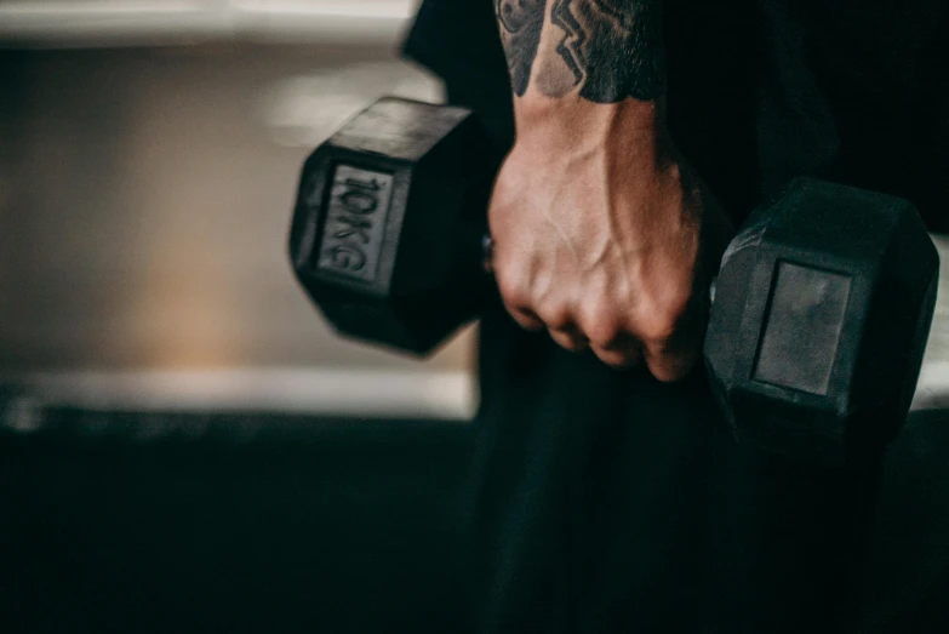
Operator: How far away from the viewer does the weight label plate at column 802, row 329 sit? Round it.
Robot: The depth is 0.52 m.
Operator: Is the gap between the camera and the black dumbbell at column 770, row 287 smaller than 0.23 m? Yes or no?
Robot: No.
